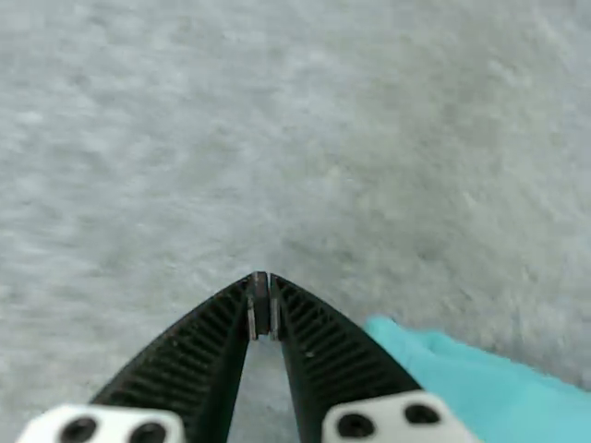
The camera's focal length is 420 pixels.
* **measured depth of the surface at [216, 130]:** 146 mm.
* **estimated 3D distance, the surface at [497, 293] to the surface at [20, 157]:** 171 mm.
* **the surface at [19, 130] depth value:** 138 mm.
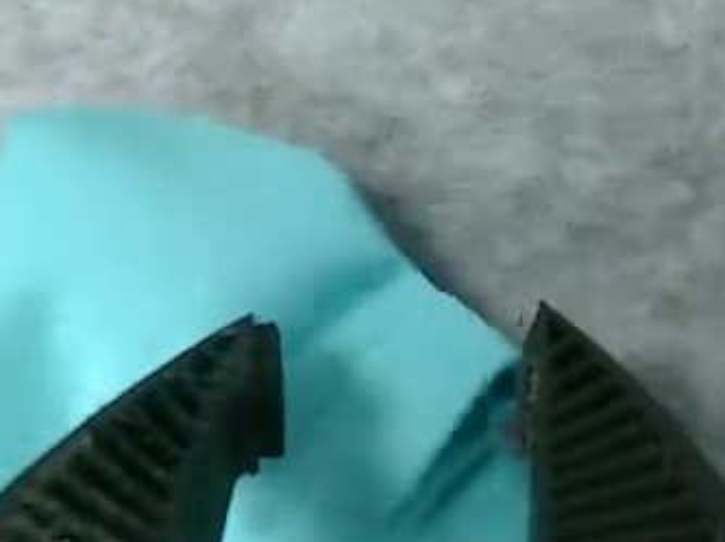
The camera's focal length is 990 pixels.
* **measured depth of the surface at [451, 486]:** 138 mm.
* **estimated 3D distance, the surface at [70, 294] to the surface at [621, 310]:** 80 mm.
* **the surface at [621, 310] depth value:** 137 mm.
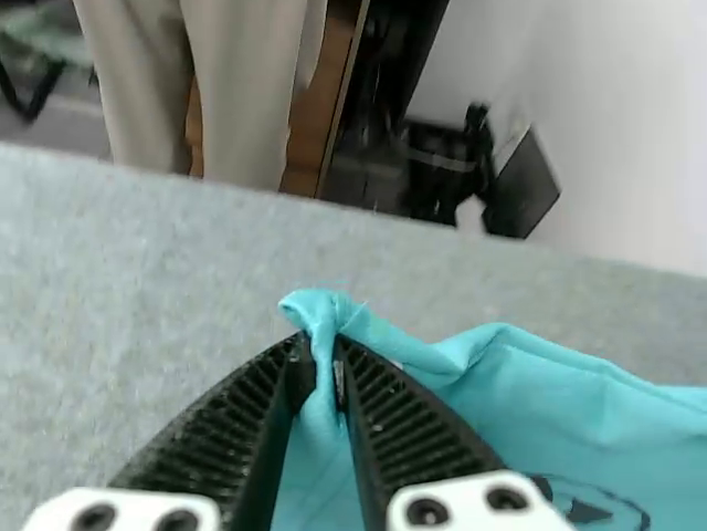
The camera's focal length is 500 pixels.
* **measured depth of the surface at [519, 273]:** 584 mm.
* **estimated 3D distance, the surface at [310, 492] to the surface at [572, 105]:** 996 mm.
* **the surface at [328, 82] depth value:** 927 mm.
